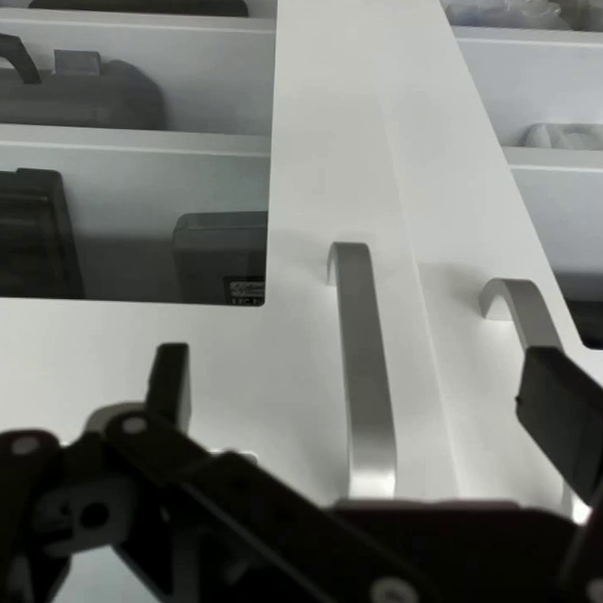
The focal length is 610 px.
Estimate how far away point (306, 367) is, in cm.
22.4
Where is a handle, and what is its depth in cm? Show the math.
Position in the image: (369, 415)
Edge pixels: (343, 371), (386, 367)
Size in pixels = √((386 - 343)² + (371 - 367)²) = 43 px
True size ≈ 1.3 cm
Distance = focal length · true size / size in pixels = 610 · 1.3 / 43 = 18.4 cm
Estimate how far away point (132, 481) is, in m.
0.11
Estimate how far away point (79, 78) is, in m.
0.56
